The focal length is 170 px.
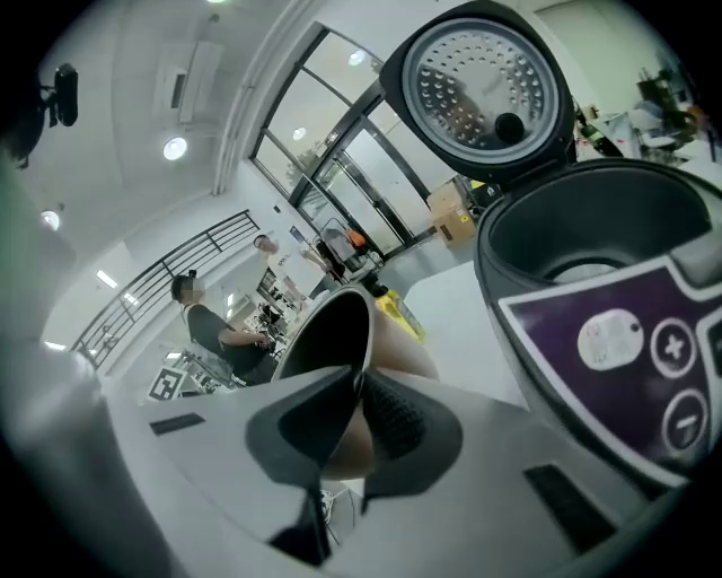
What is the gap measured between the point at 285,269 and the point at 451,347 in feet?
7.246

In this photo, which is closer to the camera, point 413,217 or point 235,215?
point 413,217

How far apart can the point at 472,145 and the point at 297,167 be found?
14.103 feet

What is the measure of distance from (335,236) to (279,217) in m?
1.762

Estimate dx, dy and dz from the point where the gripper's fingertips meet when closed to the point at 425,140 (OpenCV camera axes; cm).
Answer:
(10.8, -28.2, 10.7)

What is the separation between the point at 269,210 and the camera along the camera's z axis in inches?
158.27

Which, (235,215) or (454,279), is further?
(235,215)

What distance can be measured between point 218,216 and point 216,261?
1565 millimetres

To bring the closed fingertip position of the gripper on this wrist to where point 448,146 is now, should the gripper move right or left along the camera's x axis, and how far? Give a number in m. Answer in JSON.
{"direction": "right", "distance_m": 0.143}

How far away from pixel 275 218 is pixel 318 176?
1695 millimetres

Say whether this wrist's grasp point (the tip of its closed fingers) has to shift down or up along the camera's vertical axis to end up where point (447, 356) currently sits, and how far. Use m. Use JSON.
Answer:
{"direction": "down", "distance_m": 0.083}

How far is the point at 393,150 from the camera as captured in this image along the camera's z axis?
246.6 centimetres

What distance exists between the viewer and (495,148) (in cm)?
18.0

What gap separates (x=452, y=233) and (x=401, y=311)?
228.1 cm

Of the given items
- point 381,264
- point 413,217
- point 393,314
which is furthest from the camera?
point 381,264

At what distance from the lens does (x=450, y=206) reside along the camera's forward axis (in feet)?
6.728

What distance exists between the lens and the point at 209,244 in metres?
3.361

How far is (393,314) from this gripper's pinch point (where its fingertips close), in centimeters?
24.5

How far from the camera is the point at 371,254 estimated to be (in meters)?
3.742

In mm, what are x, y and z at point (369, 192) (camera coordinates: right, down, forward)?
(139, -1819, 3123)

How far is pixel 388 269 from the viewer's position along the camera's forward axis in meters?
3.515

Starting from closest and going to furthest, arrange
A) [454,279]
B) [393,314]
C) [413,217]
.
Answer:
1. [393,314]
2. [454,279]
3. [413,217]

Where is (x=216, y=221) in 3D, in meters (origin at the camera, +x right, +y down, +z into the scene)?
(-3.957, -1.697, 3.612)

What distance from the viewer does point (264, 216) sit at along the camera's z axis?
420.6 cm

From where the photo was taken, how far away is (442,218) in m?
2.098

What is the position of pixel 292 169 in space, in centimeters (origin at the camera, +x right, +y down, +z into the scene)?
(-163.9, -269.9, 340.4)

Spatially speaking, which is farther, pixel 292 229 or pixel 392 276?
pixel 292 229
